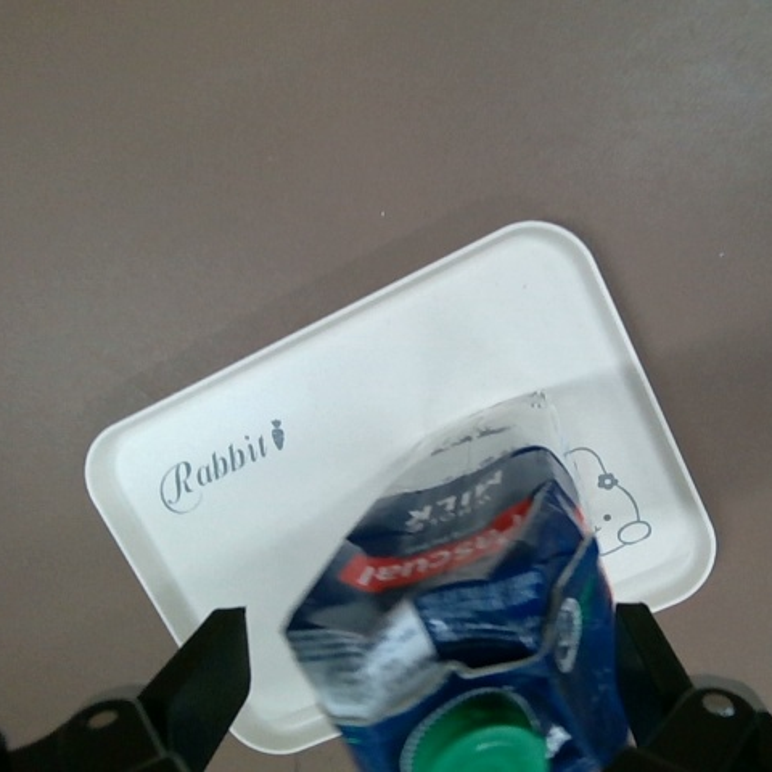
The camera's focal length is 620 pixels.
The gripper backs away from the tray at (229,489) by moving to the right.
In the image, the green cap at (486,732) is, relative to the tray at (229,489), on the right.
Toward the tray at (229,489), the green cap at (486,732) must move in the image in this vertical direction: up.
